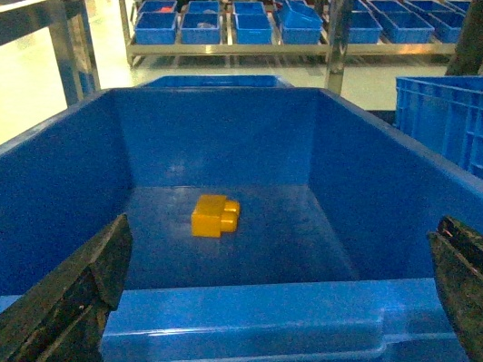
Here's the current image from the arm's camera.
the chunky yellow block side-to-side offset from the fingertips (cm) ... left: 4.5
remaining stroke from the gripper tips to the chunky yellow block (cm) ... 29.8
